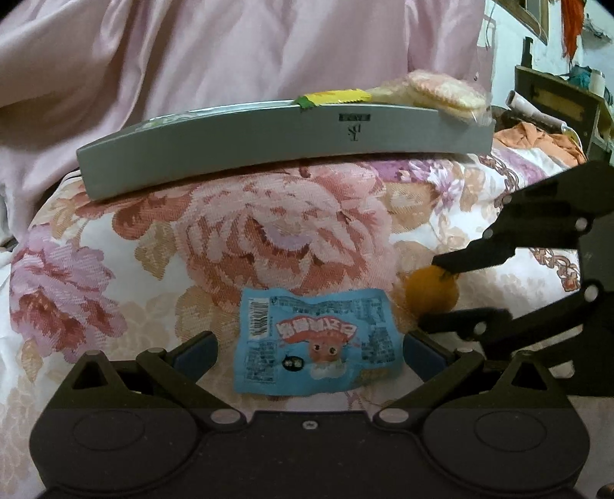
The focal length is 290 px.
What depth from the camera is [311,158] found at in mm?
191

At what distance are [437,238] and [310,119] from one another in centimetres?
14.4

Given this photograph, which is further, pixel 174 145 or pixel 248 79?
pixel 248 79

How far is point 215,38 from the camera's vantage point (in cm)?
31.1

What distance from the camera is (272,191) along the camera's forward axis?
173mm

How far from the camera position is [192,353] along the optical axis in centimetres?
10.8

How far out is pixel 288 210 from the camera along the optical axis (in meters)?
0.176

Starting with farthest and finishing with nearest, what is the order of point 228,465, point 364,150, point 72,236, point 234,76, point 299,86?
point 299,86 > point 234,76 > point 364,150 > point 72,236 > point 228,465

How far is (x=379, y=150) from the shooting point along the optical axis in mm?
192

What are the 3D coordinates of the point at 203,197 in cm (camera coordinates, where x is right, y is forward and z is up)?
(-6.4, 16.1, 4.1)

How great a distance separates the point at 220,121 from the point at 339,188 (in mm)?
89

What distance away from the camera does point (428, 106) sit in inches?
7.30

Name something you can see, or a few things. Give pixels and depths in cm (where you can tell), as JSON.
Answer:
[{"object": "wooden shelf", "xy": [556, 99]}, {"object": "floral bedcover", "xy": [269, 238], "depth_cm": 17.5}, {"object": "blue snack packet", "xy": [317, 345], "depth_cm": 14.4}, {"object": "grey tray", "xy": [276, 142], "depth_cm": 16.4}]

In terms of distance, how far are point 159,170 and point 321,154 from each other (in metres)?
0.104

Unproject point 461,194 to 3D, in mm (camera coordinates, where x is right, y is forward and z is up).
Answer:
(137, 230, 63)

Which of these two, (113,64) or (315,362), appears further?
(113,64)

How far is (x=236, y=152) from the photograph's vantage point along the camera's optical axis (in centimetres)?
16.0

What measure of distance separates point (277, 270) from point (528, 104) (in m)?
0.997
